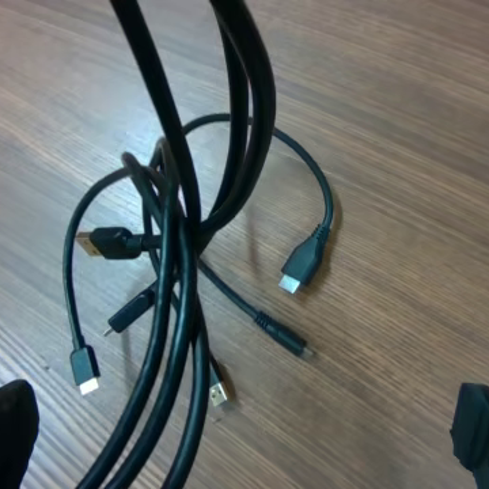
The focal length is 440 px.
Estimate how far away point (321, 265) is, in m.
0.305
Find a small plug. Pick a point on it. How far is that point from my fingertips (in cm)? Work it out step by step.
Where the fingertips would meet: at (251, 405), depth ≈ 9.5 cm
Small plug: at (306, 257), depth ≈ 30.4 cm
Ahead = object depth - fingertip depth = 30.4 - 9.5 = 20.9 cm
Right of the fingertips ≈ 3.7 cm
Down from the fingertips ≈ -2.5 cm
Distance = sqrt(ahead^2 + right^2 + down^2) = sqrt(20.9^2 + 3.7^2 + (-2.5)^2) = 21.4 cm
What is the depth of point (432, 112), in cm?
32.2
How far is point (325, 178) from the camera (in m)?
0.321
